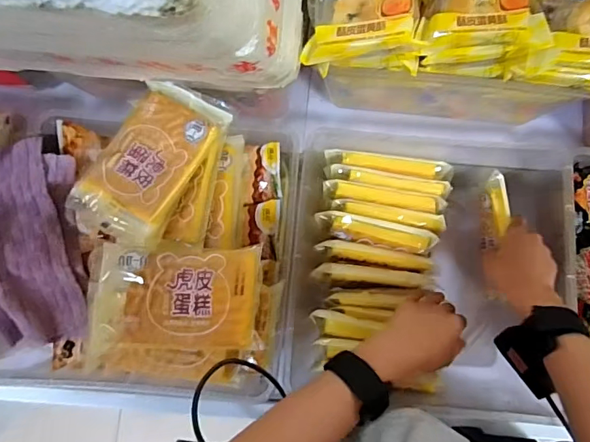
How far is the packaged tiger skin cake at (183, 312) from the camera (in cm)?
45.0
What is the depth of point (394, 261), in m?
0.510
